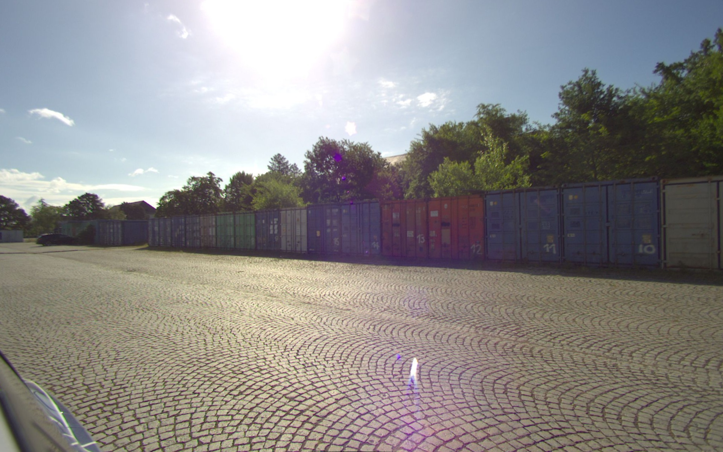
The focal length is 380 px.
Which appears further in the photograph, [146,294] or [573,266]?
[573,266]

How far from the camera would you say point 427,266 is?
14.4 m

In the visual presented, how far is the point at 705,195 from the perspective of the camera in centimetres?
1004

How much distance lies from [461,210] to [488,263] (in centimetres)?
217

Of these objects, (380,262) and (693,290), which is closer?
(693,290)

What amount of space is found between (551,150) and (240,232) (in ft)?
77.2

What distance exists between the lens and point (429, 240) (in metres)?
15.5

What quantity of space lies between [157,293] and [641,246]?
13.5 m

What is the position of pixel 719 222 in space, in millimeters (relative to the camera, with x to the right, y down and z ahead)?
(9521, -69, 9853)

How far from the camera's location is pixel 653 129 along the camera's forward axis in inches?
967

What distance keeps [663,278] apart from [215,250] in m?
25.0

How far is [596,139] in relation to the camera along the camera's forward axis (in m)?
25.4

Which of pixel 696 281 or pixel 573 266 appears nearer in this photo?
pixel 696 281

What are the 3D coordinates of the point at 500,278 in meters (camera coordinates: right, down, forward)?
(4.03, 1.46, 10.45)

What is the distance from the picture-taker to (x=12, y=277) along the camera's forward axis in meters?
14.3

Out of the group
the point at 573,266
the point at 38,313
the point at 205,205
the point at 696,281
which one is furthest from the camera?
the point at 205,205

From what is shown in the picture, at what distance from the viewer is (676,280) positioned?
30.3 ft

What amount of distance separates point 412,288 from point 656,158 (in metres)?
29.5

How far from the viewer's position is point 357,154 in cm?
4621

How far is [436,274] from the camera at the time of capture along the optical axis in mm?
11607

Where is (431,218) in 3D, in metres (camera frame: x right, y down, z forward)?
(3.10, -0.25, 15.45)

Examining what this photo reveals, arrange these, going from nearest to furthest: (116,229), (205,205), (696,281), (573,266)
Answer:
1. (696,281)
2. (573,266)
3. (116,229)
4. (205,205)

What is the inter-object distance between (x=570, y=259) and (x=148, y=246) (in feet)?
114
